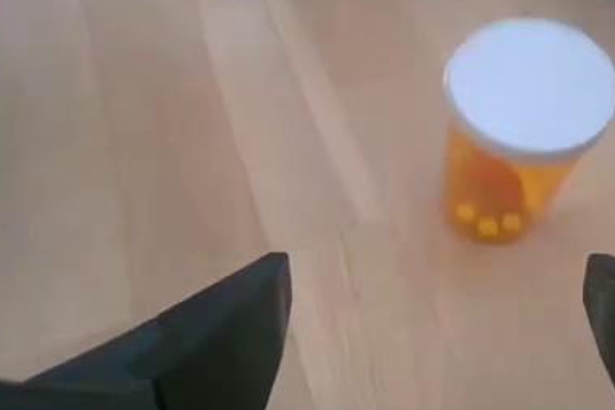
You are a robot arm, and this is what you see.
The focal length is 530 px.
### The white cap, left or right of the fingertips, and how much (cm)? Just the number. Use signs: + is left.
-2.8

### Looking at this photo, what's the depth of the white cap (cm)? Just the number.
14.2

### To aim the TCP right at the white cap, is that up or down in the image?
up

